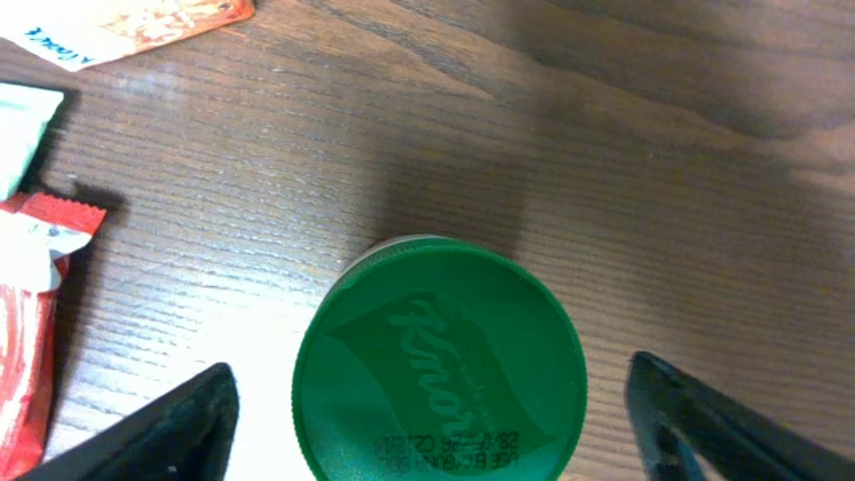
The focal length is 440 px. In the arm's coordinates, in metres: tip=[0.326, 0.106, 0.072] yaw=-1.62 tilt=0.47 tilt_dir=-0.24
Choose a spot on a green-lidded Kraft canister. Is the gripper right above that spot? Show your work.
Green-lidded Kraft canister: pixel (441, 392)
Going straight down, the gripper lands at: (422, 397)
Offset right in the image ≈ 0.004 m
Offset up in the image ≈ 0.002 m
Image right, in the arm's axes = (cos(yaw), sin(yaw)) = (cos(-1.62), sin(-1.62)) = (-0.049, -0.999)
Image up, in the arm's axes = (-sin(yaw), cos(yaw)) = (0.999, -0.049)
Move = offset right * image right + offset up * image up = 0.004 * (-0.049, -0.999) + 0.002 * (0.999, -0.049) = (0.002, -0.004) m
Goal = tip + move = (0.326, 0.106) + (0.002, -0.004) = (0.328, 0.102) m
Distance to move = sqrt(0.002^2 + (-0.004)^2) = 0.004 m
Lined up (within 0.02 m)? 0.004 < 0.02, so yes
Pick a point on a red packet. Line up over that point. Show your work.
Red packet: pixel (48, 225)
Going straight down, the gripper lands at: (422, 397)
Offset right in the image ≈ -0.124 m
Offset up in the image ≈ 0.040 m
Image right, in the arm's axes = (cos(yaw), sin(yaw)) = (cos(-1.62), sin(-1.62)) = (-0.049, -0.999)
Image up, in the arm's axes = (-sin(yaw), cos(yaw)) = (0.999, -0.049)
Move = offset right * image right + offset up * image up = -0.124 * (-0.049, -0.999) + 0.040 * (0.999, -0.049) = (0.046, 0.122) m
Goal = tip + move = (0.326, 0.106) + (0.046, 0.122) = (0.372, 0.228) m
Distance to move = sqrt(0.046^2 + 0.122^2) = 0.130 m
Already lined up (within 0.02 m)? 0.130 >= 0.02, so no
